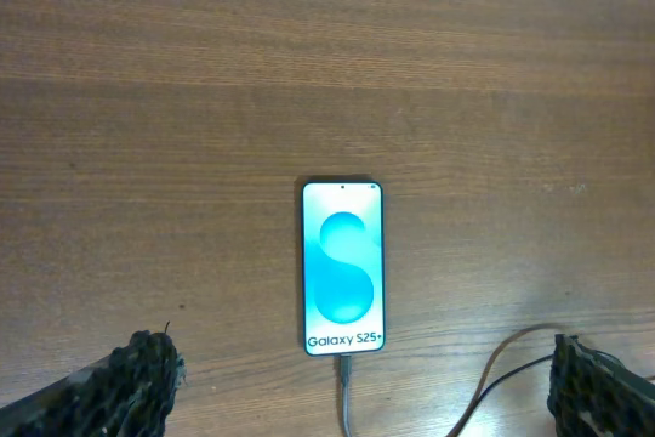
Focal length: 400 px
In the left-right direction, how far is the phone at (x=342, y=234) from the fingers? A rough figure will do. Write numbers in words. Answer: Left three centimetres
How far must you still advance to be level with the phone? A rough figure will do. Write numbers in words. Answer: Twenty-five centimetres
